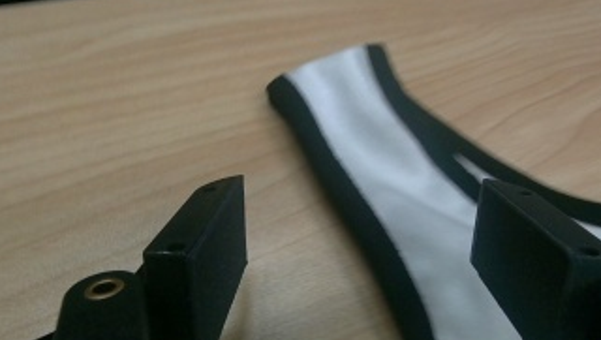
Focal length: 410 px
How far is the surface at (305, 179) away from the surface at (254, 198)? 2 cm
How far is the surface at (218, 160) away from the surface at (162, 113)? 3 cm
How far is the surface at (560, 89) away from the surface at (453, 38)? 5 cm
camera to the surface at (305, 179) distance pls 14 cm
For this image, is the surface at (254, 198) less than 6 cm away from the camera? no
